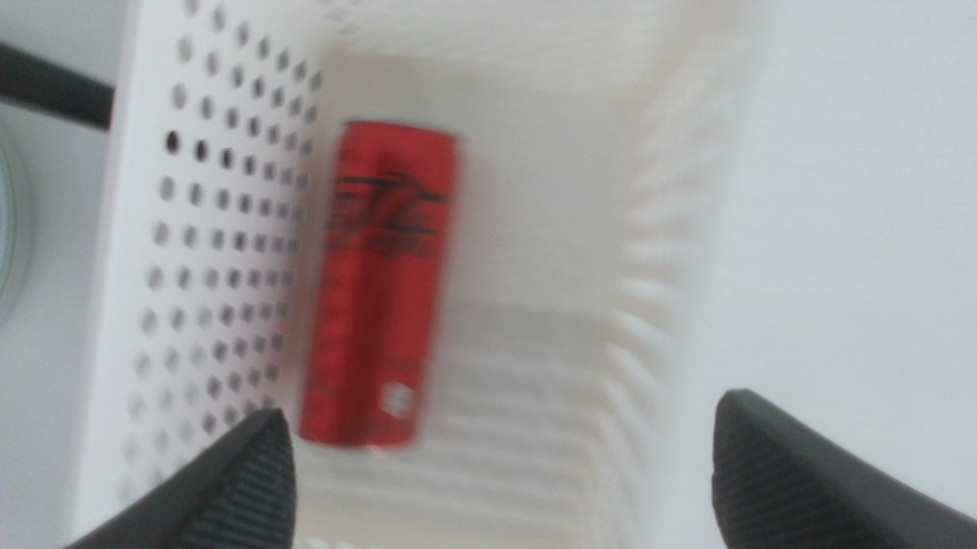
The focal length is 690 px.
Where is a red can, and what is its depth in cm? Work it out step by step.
Position in the image: (374, 290)
Opposite edges: (358, 447), (403, 124)
Apparent size = sqrt((403 - 358)**2 + (447 - 124)**2) = 326 px
True size ~ 12.6 cm
Depth = focal length * true size / apparent size = 690 * 12.6 / 326 = 26.7 cm
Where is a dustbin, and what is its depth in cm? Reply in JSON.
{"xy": [168, 229], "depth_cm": 23.2}
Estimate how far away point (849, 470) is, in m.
0.09
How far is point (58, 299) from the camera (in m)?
0.39
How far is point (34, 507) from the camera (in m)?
0.39
